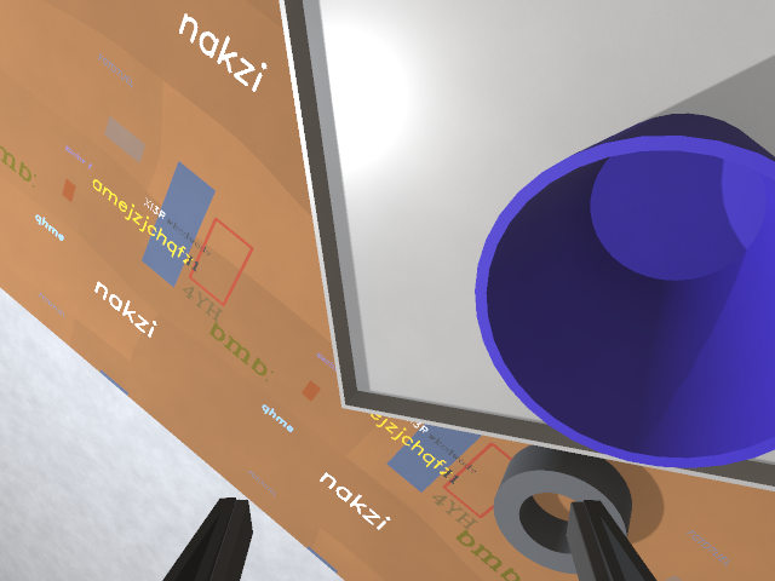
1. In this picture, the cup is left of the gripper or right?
right
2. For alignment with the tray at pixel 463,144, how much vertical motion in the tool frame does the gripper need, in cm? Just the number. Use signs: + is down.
-2.7
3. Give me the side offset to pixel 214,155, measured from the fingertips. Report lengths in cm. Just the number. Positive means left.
+8.5
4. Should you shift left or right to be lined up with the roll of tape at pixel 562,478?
right
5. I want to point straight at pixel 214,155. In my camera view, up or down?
up
